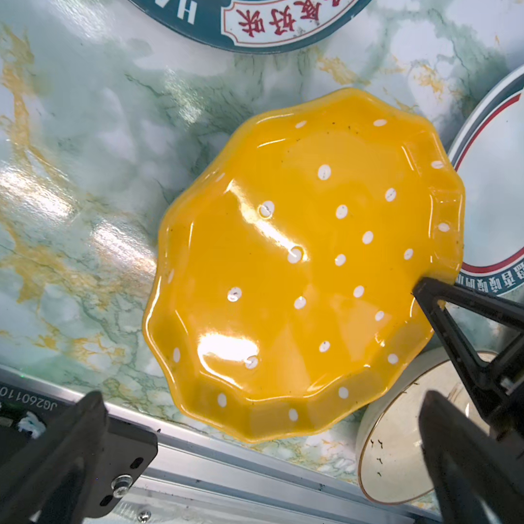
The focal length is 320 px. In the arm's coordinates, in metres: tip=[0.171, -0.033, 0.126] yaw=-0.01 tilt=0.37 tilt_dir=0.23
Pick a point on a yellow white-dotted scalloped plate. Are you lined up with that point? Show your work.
Yellow white-dotted scalloped plate: at (304, 237)
Going straight down, the gripper lands at: (195, 263)
Offset right in the picture ≈ 0.065 m
Offset up in the picture ≈ 0.004 m
Picture right, in the arm's axes = (cos(yaw), sin(yaw)) = (cos(-0.01), sin(-0.01)) = (1.000, -0.010)
Picture up, in the arm's axes = (-sin(yaw), cos(yaw)) = (0.010, 1.000)
Move = offset right · picture right + offset up · picture up = 0.065 · (1.000, -0.010) + 0.004 · (0.010, 1.000) = (0.065, 0.003) m
Goal = tip + move = (0.171, -0.033) + (0.065, 0.003) = (0.236, -0.030) m
Distance to move = √(0.065² + 0.003²) = 0.065 m
Lined up (within 0.02 m)? 0.065 ≥ 0.02, so no
